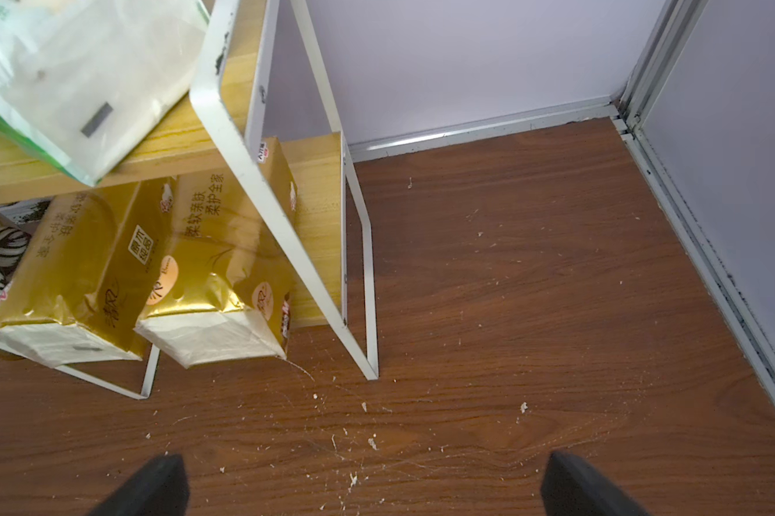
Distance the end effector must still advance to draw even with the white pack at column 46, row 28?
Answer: 85 mm forward.
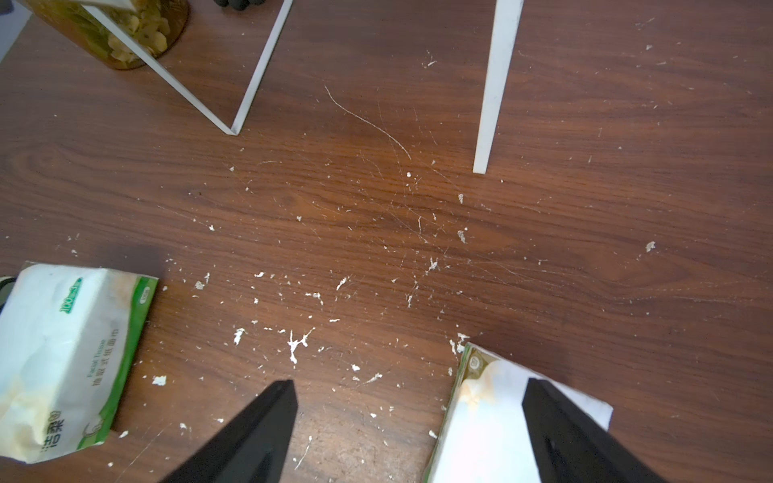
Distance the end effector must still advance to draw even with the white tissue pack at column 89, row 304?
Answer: 117 mm forward.
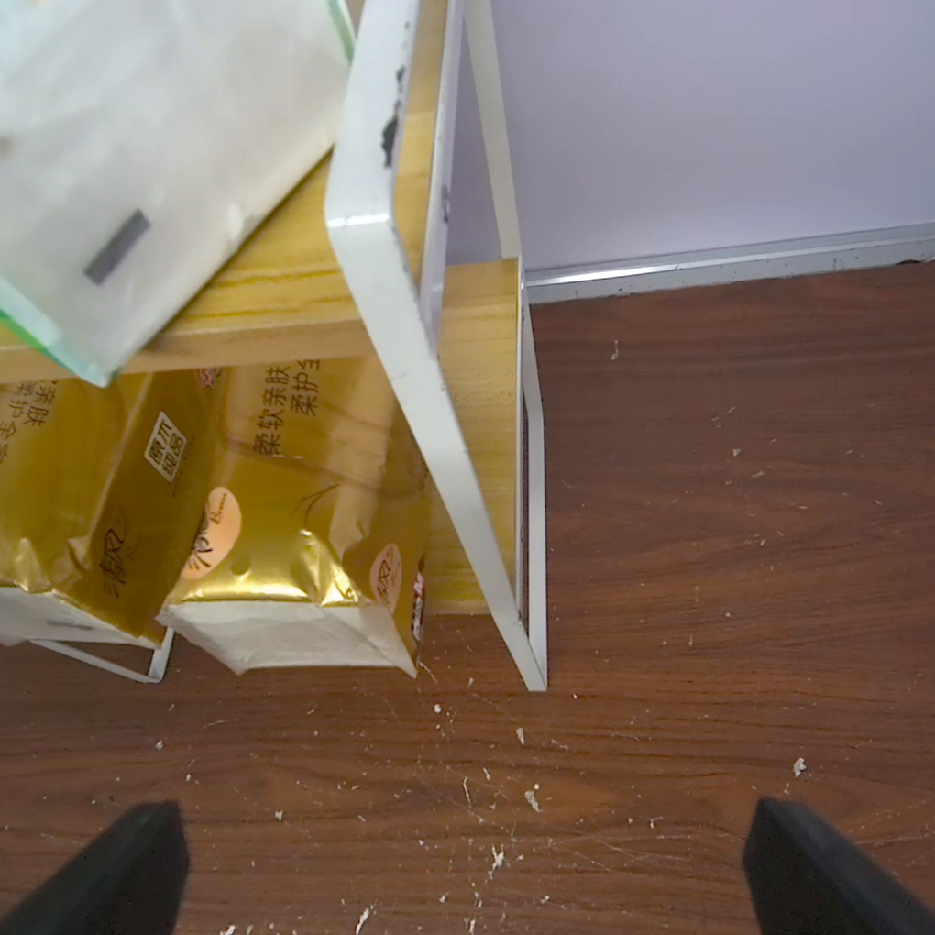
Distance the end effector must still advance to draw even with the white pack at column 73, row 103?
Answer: 46 mm forward.
